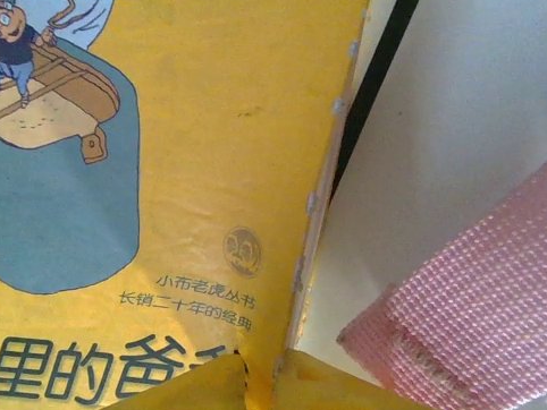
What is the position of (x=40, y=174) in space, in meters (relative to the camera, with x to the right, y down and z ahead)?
(-0.050, -0.006, 0.092)

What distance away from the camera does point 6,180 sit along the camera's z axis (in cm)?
9.3

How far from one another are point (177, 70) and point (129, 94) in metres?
0.011

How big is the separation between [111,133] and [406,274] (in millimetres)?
63

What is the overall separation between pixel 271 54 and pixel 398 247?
4.3 cm

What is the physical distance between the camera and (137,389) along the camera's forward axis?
0.307 feet

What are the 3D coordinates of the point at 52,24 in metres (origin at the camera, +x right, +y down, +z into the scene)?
(-0.044, -0.036, 0.087)

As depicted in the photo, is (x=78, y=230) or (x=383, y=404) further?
(x=78, y=230)

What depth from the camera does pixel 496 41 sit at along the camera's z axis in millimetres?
69

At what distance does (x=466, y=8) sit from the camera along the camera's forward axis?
0.232 ft

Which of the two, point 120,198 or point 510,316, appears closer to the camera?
point 510,316

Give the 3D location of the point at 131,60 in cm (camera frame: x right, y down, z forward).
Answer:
(-2.8, -2.8, 8.7)

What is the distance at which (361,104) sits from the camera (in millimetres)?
83

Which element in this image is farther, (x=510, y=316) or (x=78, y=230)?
(x=78, y=230)

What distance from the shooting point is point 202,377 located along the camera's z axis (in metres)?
0.078

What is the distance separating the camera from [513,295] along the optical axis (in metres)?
0.068

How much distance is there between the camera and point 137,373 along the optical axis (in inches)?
3.68

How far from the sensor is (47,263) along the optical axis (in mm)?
94

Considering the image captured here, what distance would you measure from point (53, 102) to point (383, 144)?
66 millimetres

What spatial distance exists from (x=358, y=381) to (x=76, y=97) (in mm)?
76

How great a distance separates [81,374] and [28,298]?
20 mm
